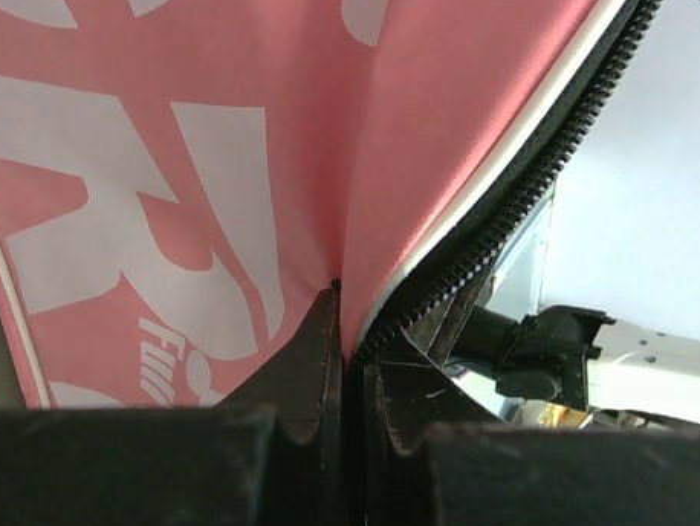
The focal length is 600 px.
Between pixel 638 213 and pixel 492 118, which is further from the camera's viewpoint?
pixel 638 213

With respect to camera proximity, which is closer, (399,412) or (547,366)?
(399,412)

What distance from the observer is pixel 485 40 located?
89 millimetres

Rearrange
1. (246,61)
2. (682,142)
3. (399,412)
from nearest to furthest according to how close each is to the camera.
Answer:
(399,412) → (246,61) → (682,142)

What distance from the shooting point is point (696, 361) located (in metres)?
0.46

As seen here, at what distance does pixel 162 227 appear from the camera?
7.17 inches

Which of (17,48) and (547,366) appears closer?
(17,48)

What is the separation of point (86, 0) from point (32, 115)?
0.04m

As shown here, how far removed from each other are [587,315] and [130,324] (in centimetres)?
44.2

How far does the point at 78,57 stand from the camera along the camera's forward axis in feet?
0.55

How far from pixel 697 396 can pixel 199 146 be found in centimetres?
44.7

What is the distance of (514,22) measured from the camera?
8.6 cm

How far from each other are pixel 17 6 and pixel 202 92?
6.3cm

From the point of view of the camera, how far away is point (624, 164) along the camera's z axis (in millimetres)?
727

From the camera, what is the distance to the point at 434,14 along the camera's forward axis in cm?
9.3

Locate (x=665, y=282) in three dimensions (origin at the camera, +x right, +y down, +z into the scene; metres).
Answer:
(0.420, 0.025, 0.791)

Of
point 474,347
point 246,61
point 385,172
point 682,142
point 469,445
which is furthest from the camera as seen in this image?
point 682,142

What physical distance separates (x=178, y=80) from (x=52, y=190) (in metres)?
0.06

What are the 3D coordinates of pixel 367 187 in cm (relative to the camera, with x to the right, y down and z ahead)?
(0.3, -1.3, 10.1)

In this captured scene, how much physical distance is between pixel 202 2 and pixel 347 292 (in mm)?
89

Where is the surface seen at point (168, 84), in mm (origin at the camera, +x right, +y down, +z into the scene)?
(-49, -48, 159)

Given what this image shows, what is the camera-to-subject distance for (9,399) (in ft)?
0.76

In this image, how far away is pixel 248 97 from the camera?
147 mm
